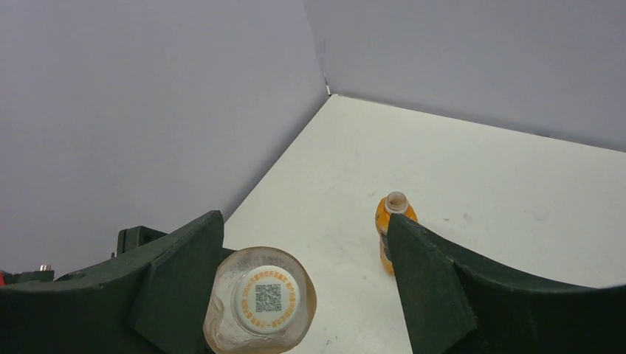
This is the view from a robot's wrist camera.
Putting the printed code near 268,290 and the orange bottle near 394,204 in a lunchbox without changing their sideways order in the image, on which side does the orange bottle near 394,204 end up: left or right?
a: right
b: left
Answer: a: right
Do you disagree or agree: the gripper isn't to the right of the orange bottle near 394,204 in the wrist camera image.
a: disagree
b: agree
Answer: b: agree
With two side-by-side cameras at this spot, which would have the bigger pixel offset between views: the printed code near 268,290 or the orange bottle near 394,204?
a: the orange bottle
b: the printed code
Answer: b: the printed code
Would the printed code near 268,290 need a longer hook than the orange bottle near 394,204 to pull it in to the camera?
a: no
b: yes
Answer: a: no
